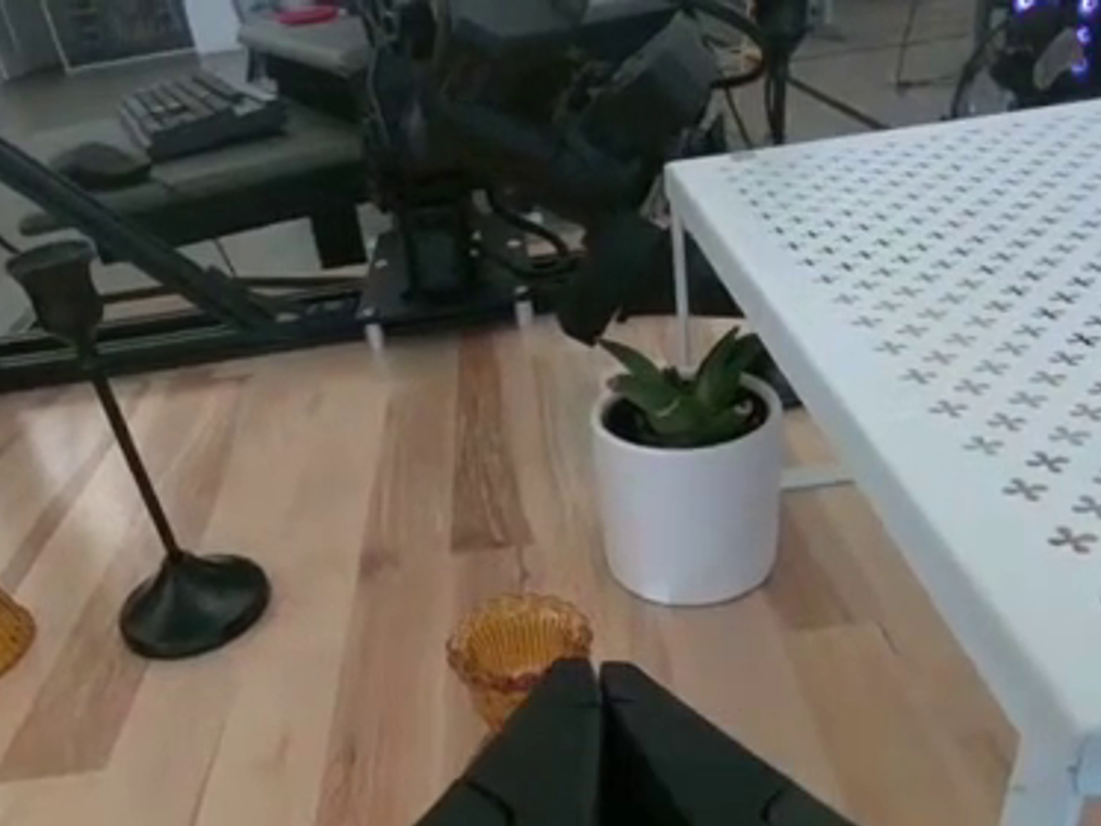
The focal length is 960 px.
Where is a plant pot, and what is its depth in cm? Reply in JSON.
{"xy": [686, 500], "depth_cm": 36.6}
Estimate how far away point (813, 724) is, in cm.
33.2
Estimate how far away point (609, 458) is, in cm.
37.6
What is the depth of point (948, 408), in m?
0.194
